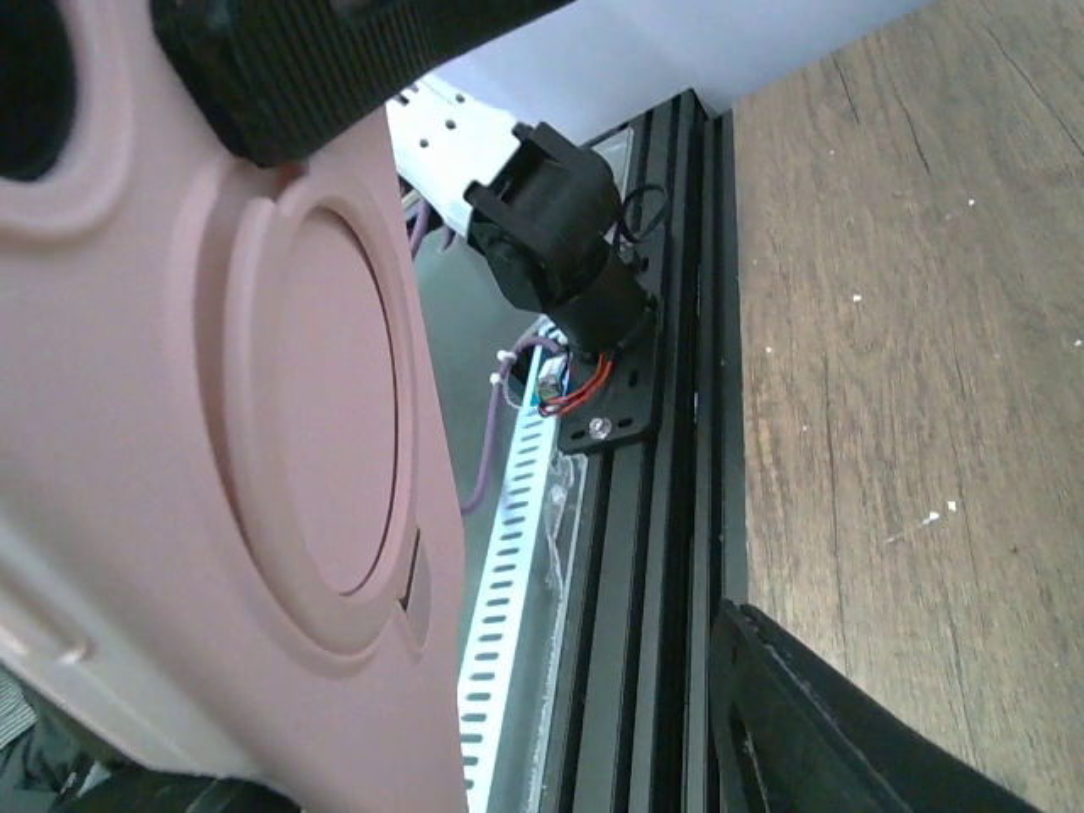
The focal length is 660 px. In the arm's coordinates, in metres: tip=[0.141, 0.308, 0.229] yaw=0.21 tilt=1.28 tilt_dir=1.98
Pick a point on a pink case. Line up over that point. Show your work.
Pink case: at (231, 532)
Where the gripper would land: below the picture
Gap right in the picture ≈ 0.001 m
Gap up in the picture ≈ -0.010 m (measured in the arm's xy plane; from this camera angle, the point appears above the landing spot)
Picture right, in the arm's axes = (cos(yaw), sin(yaw)) = (cos(0.21), sin(0.21)) = (0.978, 0.208)
Picture up, in the arm's axes = (-sin(yaw), cos(yaw)) = (-0.208, 0.978)
Move = gap right × picture right + gap up × picture up = 0.001 × (0.978, 0.208) + (-0.010) × (-0.208, 0.978) = (0.003, -0.010) m
Target = tip + move = (0.141, 0.308) + (0.003, -0.010) = (0.144, 0.298) m
Distance to move = √(0.003² + (-0.010)²) = 0.010 m
Lined up before moving (within 0.02 m)? 0.010 < 0.02, so yes
